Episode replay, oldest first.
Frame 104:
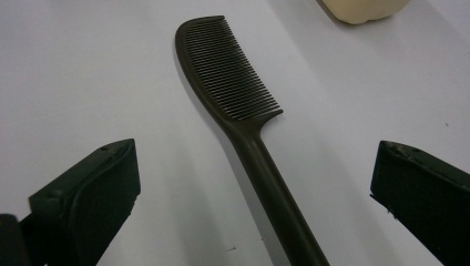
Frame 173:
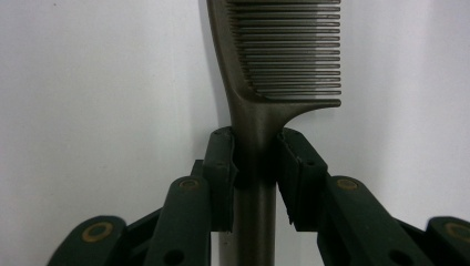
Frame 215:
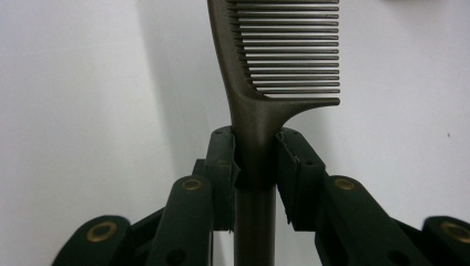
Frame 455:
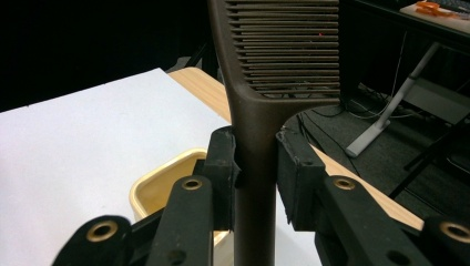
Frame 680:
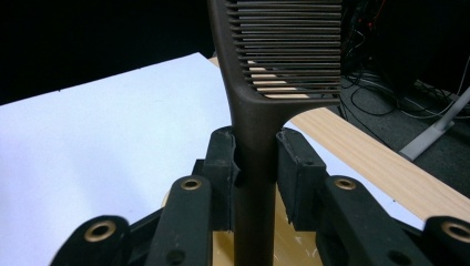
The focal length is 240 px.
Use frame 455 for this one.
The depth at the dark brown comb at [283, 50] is 3.1 inches.
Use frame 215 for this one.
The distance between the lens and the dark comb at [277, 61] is 3.0 inches.
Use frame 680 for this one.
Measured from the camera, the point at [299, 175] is 2.8 inches away.
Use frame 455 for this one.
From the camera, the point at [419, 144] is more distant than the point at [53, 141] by 43.8 inches.
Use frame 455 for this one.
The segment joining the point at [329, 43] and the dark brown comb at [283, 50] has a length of 0.6 inches.
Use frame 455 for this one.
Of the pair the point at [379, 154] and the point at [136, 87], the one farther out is the point at [379, 154].
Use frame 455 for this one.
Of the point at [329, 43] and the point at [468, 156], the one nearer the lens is the point at [329, 43].
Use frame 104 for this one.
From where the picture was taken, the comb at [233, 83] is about 6.9 inches away.
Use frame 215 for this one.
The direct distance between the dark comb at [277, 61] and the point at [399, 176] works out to 6.2 inches.
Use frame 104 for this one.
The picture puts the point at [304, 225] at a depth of 5.2 inches.
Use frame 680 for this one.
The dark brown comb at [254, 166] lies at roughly 3.4 inches from the camera.
